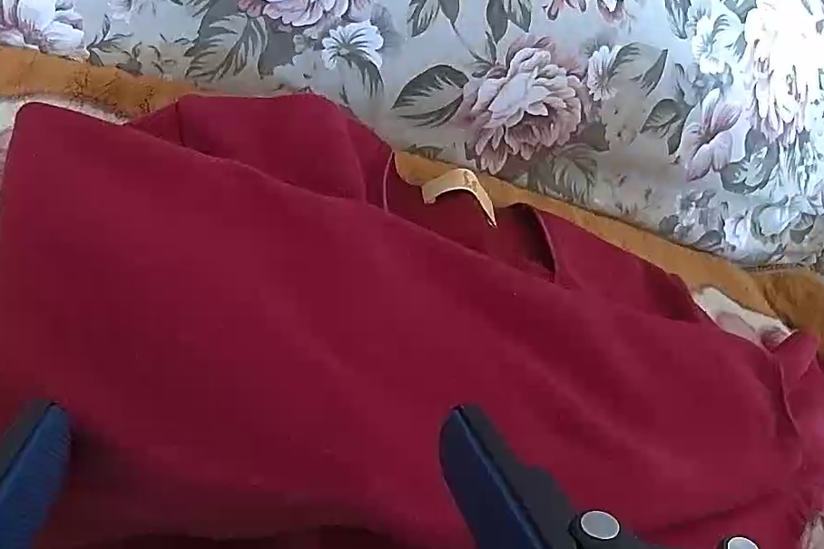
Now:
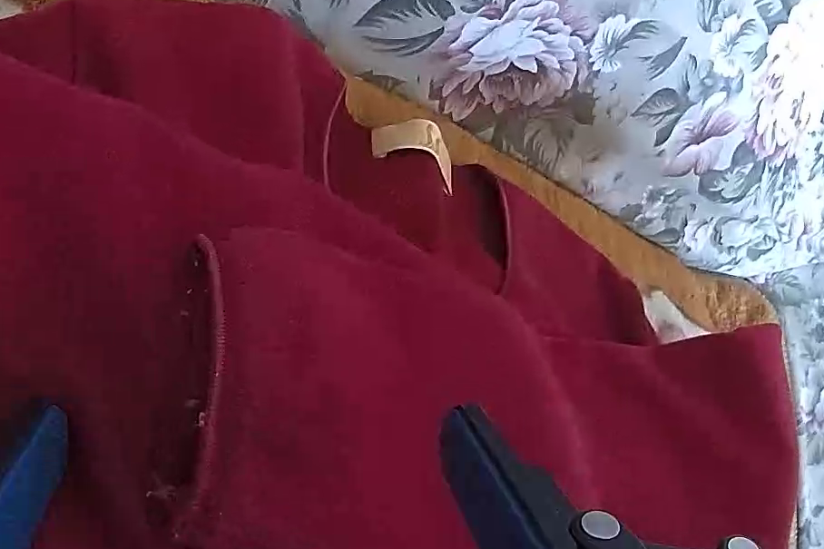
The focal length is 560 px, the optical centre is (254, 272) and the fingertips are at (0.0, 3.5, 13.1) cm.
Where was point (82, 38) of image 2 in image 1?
[188, 134]
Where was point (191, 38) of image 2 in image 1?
[266, 125]
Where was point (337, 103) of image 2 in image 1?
[388, 165]
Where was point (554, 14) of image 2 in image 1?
[548, 61]
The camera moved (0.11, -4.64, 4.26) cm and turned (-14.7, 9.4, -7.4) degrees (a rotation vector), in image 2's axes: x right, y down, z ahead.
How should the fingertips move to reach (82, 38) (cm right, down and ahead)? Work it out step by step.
In image 1: (188, 134)
Lens distortion: too large to triangulate
Depth ~ 14.2 cm
Right of the camera ~ -4.8 cm
Down from the camera ~ -6.6 cm
From the fingertips = (right, down, depth) - fingertips = (-4.8, -6.6, 14.2) - (0.0, 3.5, 13.1) = (-4.8, -10.1, 1.1) cm
Between the fingers? no
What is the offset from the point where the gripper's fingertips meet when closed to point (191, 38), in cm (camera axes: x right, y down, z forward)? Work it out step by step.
In image 1: (266, 125)
Lens distortion: too large to triangulate
Depth ~ 15.1 cm
Right of the camera ~ -1.8 cm
Down from the camera ~ -6.7 cm
From the fingertips = (right, down, depth) - fingertips = (-1.8, -6.7, 15.1) - (0.0, 3.5, 13.1) = (-1.8, -10.2, 2.0) cm
Between the fingers? no
